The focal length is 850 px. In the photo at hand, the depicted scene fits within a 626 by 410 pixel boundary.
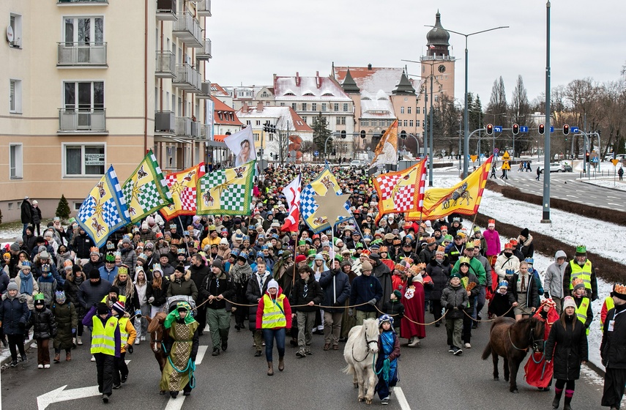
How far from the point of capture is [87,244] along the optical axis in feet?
67.4

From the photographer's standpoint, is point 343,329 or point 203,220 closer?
point 343,329

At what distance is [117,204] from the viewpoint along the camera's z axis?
17.8 m

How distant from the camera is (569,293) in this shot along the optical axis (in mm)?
14688

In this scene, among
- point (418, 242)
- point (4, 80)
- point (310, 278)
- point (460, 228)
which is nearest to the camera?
point (310, 278)

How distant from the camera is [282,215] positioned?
1070 inches

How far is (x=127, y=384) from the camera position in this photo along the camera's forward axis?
1217 centimetres

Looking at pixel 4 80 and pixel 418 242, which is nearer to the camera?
pixel 418 242

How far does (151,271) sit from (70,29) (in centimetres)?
2520

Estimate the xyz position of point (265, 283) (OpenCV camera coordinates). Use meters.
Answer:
(-0.81, 1.35, 14.51)

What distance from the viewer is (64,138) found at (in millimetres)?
37438

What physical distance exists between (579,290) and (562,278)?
10.3ft

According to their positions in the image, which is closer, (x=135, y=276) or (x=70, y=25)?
(x=135, y=276)

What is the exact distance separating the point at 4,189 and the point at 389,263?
23.8m

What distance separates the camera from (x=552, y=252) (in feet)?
82.6

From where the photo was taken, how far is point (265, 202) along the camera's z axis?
33750mm

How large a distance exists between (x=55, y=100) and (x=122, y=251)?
21.3m

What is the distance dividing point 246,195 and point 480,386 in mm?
9124

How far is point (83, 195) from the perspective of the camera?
122ft

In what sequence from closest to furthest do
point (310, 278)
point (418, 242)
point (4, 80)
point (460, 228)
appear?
point (310, 278), point (418, 242), point (460, 228), point (4, 80)

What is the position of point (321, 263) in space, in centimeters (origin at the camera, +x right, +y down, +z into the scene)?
(16, 106, 1519)

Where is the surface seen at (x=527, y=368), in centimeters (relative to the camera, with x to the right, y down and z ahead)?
(303, 231, 1198)

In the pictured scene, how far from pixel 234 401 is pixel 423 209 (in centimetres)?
1099
